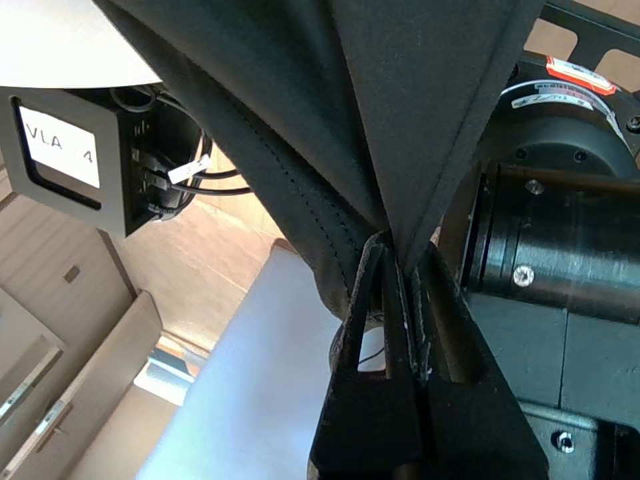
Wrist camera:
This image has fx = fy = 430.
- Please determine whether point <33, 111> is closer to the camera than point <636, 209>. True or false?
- False
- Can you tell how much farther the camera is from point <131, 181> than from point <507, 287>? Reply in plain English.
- Roughly 11.3 inches.
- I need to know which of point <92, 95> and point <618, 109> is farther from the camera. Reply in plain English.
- That's point <92, 95>.
